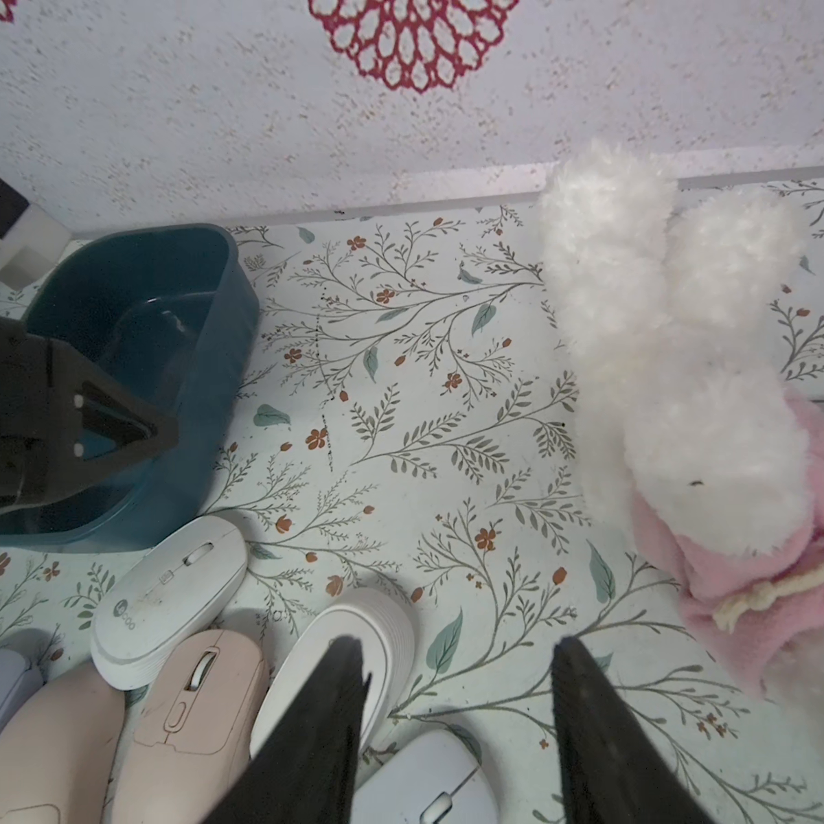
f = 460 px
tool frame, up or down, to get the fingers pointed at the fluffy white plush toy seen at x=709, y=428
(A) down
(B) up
B
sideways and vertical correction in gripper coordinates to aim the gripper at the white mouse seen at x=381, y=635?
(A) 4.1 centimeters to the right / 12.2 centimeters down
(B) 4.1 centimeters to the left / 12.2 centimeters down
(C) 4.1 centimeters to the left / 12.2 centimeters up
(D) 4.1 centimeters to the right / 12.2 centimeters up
B
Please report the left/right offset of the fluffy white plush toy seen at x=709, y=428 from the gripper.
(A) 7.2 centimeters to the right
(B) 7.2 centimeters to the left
A
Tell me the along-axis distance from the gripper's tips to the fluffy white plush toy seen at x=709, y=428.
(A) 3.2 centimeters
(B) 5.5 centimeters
B
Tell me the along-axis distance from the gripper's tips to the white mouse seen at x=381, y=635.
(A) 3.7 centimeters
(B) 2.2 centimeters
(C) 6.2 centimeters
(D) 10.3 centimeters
D
